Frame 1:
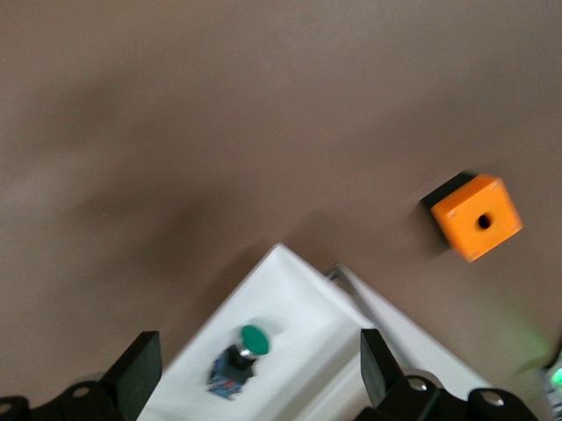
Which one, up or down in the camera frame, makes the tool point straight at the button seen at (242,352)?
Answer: down
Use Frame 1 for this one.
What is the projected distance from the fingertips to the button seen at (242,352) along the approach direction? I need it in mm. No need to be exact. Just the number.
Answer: 183
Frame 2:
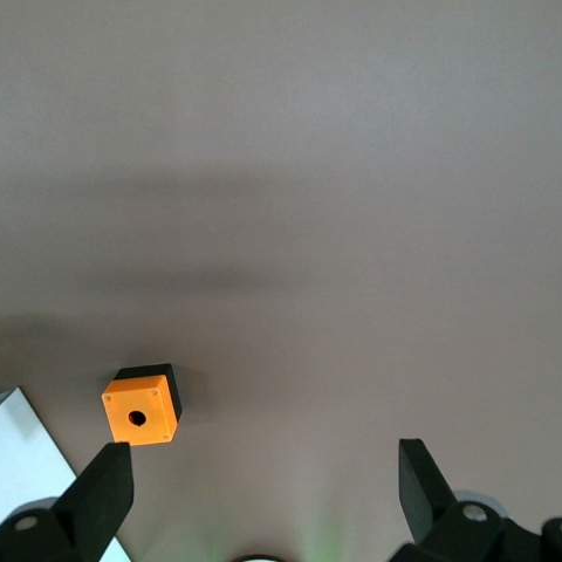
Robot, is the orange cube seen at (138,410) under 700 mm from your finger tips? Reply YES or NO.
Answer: YES
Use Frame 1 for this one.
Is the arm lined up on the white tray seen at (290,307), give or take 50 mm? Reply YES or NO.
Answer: NO
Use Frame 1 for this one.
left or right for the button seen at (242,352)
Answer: left
